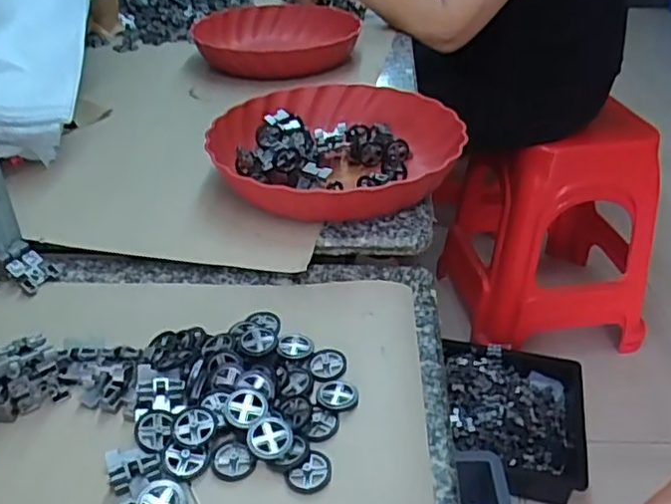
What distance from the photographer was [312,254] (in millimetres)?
544

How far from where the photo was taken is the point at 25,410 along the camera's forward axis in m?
0.421

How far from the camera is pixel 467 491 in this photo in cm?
108.1

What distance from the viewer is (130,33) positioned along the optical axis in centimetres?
101.9

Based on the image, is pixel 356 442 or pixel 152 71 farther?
pixel 152 71

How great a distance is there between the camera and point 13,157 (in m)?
0.660

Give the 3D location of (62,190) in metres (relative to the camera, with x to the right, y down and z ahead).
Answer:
(-0.330, -0.074, 0.776)

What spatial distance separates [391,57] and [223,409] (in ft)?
2.174

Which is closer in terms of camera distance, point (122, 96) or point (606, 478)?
point (122, 96)

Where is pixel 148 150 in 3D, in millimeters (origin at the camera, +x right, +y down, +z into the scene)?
(-230, -124, 789)

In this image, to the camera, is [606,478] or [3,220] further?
[606,478]

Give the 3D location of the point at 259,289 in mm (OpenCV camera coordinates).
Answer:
(-62, 30, 524)

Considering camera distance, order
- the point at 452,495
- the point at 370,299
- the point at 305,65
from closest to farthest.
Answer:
1. the point at 452,495
2. the point at 370,299
3. the point at 305,65

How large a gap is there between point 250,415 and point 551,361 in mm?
1047

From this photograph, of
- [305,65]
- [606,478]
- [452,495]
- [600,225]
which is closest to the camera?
[452,495]

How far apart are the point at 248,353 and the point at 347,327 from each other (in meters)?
0.079

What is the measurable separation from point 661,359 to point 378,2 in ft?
3.395

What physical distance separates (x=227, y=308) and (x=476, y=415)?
30.76 inches

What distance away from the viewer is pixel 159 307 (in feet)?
1.703

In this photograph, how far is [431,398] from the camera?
0.430 meters

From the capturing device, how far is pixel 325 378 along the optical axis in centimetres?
44.0

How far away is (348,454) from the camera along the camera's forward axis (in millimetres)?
386

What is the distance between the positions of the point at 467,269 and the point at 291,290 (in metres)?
1.007
